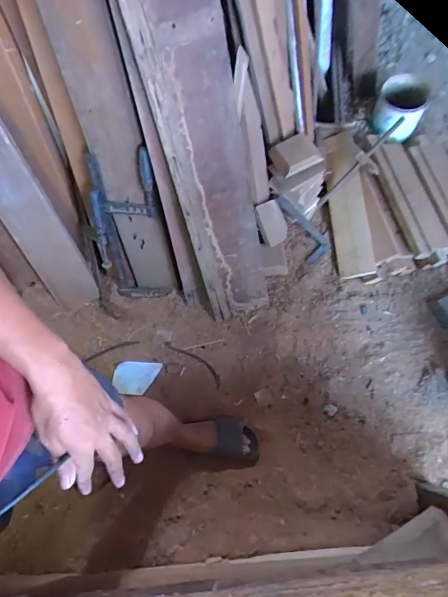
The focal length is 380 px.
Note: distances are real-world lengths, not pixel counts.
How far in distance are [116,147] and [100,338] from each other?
60.0cm

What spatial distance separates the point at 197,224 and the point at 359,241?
0.592 meters

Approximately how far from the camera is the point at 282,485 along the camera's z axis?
1.102 metres

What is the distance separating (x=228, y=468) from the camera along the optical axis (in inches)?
44.28

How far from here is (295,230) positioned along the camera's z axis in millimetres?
1332

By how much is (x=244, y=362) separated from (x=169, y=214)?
1.761 ft

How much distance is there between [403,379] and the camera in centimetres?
118.8

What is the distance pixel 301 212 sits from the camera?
4.292 feet

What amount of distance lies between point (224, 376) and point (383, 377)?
1.663ft

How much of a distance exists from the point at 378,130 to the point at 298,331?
0.795 meters

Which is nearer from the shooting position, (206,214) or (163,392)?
(206,214)

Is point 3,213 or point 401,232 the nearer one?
point 3,213

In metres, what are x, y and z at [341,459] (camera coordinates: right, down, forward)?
(0.349, 0.479, 1.117)

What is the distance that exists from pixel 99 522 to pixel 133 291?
687 mm

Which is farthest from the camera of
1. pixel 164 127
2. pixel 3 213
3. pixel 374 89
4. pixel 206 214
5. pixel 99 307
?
pixel 374 89

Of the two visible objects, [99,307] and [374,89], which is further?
[374,89]

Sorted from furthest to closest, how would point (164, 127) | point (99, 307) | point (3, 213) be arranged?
point (99, 307), point (3, 213), point (164, 127)

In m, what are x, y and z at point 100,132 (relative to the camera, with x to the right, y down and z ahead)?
(-0.322, -0.433, 0.983)

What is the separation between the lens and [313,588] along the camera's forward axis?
46.9cm

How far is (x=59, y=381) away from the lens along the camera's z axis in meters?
0.419

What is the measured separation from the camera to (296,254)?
4.409 feet

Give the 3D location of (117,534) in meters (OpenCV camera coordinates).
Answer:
(-0.294, 0.650, 1.034)

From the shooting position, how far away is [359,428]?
3.744 feet
